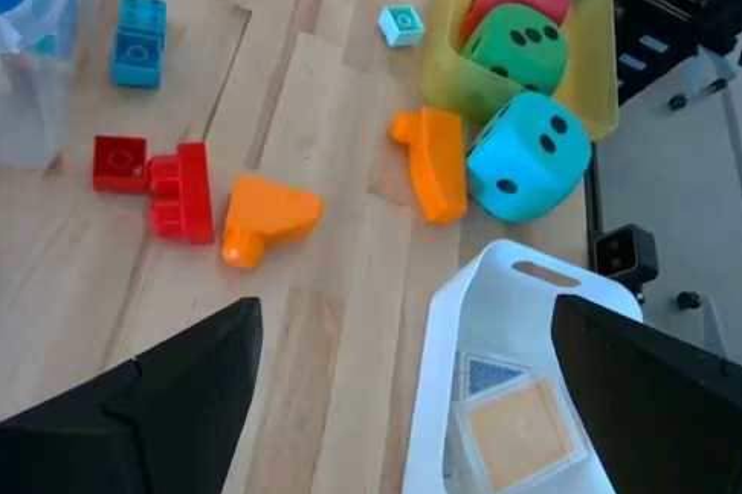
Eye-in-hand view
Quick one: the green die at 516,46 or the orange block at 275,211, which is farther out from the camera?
green die
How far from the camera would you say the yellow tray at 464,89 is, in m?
0.441
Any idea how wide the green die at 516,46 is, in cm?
8.4
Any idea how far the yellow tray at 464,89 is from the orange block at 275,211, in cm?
21.4
